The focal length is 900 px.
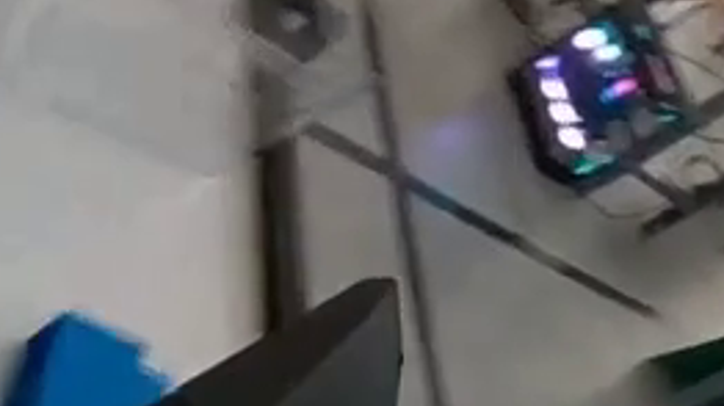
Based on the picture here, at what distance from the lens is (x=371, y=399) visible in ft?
0.317

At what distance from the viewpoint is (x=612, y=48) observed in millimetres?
3243

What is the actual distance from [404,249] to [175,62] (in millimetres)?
1740

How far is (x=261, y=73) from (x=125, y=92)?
0.102 meters

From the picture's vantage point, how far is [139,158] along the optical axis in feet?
1.736

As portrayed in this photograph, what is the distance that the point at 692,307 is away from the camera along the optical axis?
143.09 inches

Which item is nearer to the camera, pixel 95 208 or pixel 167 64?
pixel 95 208

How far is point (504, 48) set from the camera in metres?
3.585

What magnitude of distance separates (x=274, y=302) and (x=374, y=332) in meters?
0.445

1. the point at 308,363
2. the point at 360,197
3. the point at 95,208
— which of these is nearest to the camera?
the point at 308,363

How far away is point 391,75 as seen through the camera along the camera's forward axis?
2750 millimetres

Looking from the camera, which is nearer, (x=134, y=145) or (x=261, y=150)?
(x=134, y=145)

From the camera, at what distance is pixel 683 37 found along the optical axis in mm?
3356

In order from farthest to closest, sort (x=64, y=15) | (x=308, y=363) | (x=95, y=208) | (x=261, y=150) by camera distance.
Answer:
(x=261, y=150) → (x=64, y=15) → (x=95, y=208) → (x=308, y=363)

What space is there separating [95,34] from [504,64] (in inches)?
120.40

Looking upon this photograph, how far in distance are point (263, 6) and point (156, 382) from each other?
1.165 ft

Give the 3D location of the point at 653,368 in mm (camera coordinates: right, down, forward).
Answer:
(1036, 596, 3089)

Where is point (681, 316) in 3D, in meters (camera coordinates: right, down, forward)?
(1.315, 0.473, 3.556)

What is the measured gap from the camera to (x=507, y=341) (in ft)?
8.045

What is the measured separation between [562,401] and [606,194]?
1.311 meters

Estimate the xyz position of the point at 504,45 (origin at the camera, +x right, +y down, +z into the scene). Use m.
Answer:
(0.580, -0.641, 3.604)

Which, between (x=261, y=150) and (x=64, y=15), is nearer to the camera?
(x=64, y=15)

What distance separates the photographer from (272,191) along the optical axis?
1.928 feet
